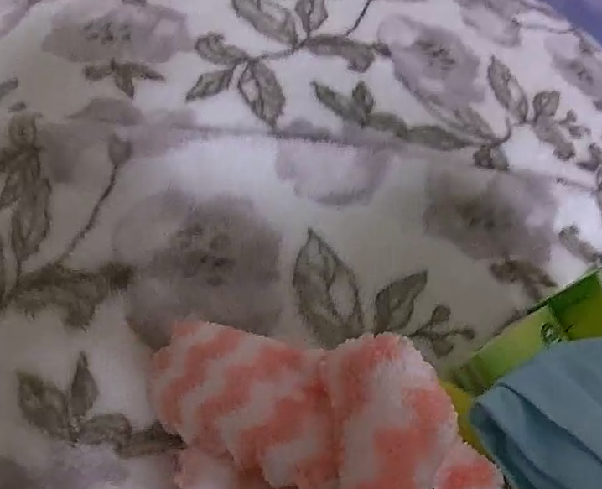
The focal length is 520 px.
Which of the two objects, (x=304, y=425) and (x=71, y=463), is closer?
(x=304, y=425)

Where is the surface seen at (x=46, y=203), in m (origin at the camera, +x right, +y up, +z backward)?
(-0.102, 0.022, -0.190)

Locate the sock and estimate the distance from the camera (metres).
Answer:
(339,434), 0.108 metres

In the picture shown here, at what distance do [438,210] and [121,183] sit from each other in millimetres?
136

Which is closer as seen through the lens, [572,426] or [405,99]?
[572,426]

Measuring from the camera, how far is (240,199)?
0.208m

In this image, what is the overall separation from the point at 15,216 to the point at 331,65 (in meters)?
0.166

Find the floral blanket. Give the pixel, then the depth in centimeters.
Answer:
[38,174], 19.3 centimeters

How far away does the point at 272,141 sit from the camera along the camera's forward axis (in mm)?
215

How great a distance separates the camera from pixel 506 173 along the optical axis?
0.762 feet

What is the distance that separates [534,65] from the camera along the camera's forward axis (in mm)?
309

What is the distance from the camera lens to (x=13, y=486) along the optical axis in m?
0.143

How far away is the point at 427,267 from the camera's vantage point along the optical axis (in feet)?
0.710

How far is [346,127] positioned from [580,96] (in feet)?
0.616

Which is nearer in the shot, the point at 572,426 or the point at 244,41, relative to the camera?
the point at 572,426

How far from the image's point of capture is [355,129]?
241 millimetres

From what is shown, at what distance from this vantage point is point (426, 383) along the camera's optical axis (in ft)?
0.346

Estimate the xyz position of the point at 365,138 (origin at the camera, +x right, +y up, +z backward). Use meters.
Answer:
(0.029, 0.051, -0.240)

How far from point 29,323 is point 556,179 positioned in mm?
263
